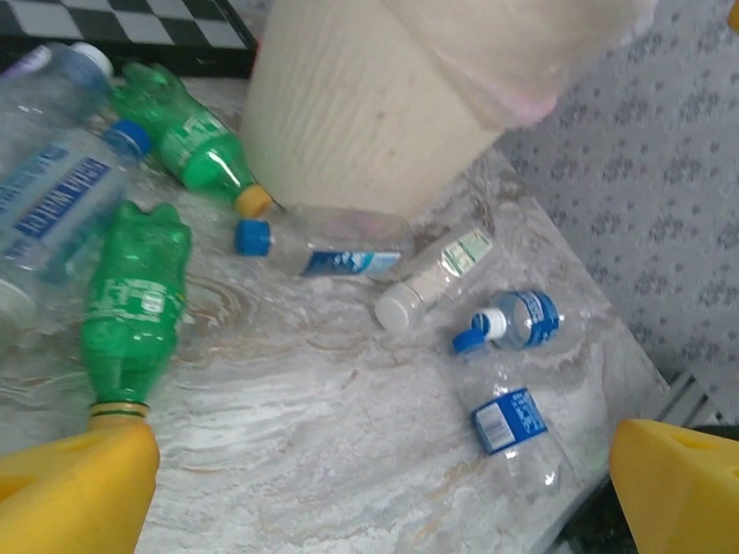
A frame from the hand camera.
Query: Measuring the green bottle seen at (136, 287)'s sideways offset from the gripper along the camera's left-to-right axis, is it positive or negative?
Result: Negative.
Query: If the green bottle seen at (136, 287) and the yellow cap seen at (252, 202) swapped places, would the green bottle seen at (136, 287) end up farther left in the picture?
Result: No.
